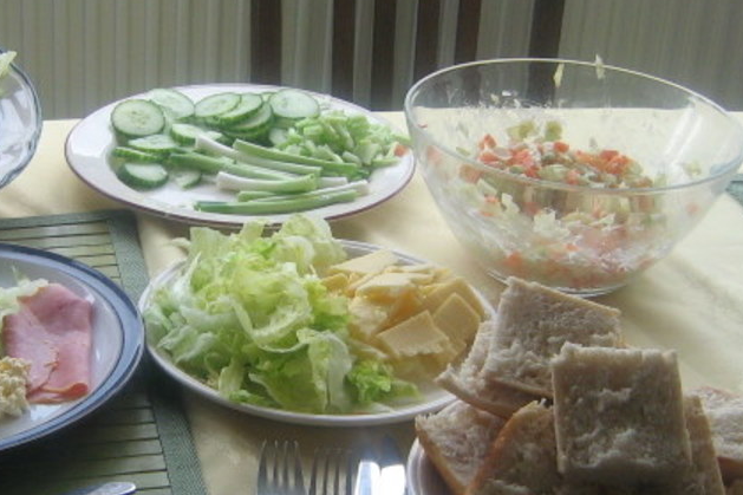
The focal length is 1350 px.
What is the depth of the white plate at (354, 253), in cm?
119.3
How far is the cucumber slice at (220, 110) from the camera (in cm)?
177.6
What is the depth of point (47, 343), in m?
1.28
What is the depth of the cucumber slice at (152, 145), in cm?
166.5
